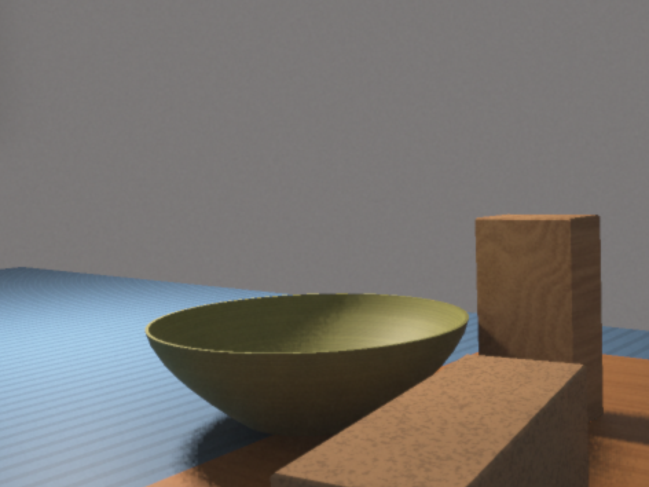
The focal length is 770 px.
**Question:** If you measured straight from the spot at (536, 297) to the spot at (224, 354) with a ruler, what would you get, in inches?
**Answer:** 5

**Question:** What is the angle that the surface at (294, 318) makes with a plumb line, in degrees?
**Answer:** 34

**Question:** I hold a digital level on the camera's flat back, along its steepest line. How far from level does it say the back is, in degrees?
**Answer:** 85

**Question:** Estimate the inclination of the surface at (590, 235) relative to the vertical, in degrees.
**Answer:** 0

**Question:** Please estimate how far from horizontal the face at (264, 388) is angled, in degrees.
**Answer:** 52

